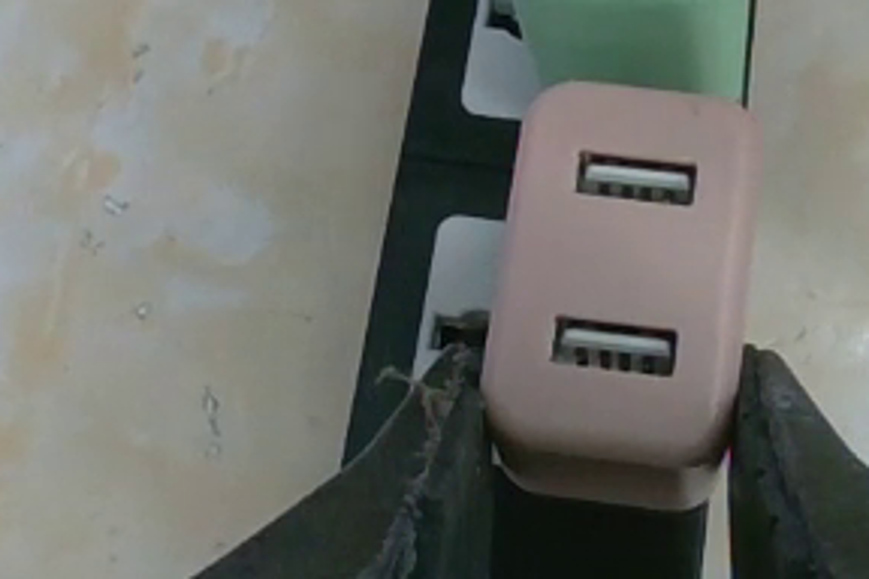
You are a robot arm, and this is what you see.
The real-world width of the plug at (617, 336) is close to 0.025 m.
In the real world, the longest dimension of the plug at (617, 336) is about 0.042 m.
